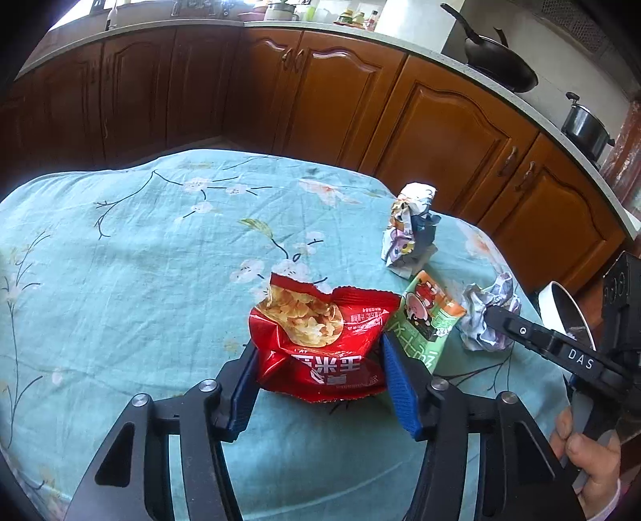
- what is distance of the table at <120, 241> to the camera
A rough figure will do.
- 6 inches
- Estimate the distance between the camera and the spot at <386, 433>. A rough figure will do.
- 5 inches
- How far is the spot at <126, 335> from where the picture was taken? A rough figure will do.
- 4 inches
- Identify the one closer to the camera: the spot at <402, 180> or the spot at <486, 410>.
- The spot at <486, 410>
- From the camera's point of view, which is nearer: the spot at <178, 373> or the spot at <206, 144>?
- The spot at <178, 373>
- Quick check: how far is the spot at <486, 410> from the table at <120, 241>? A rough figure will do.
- 10 inches
